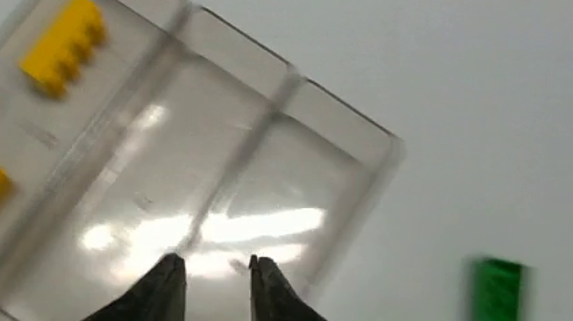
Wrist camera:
* **longest extent of the yellow lego at (x=66, y=45):** 64 millimeters
* **the yellow lego at (x=66, y=45) aperture needed:** 32 millimeters
* **the yellow lego at (x=66, y=45) camera depth:** 339 millimeters
